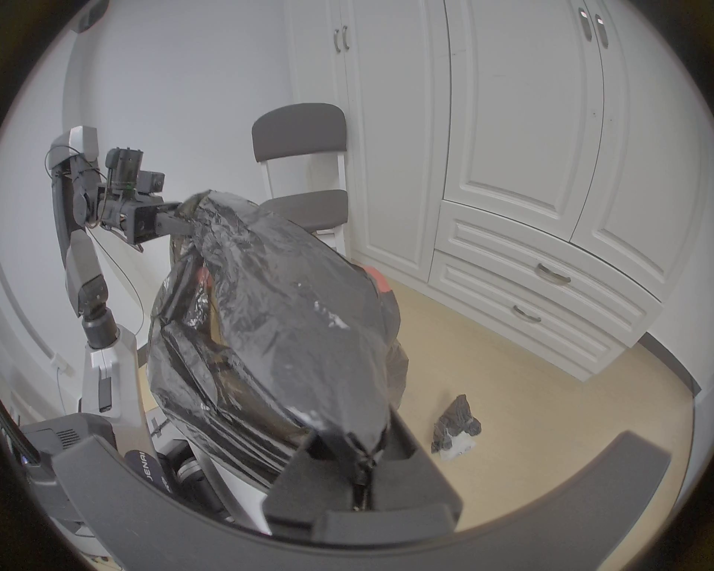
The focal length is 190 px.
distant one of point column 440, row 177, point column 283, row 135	Point column 283, row 135.
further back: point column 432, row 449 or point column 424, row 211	Point column 424, row 211.
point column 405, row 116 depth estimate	0.479 m.
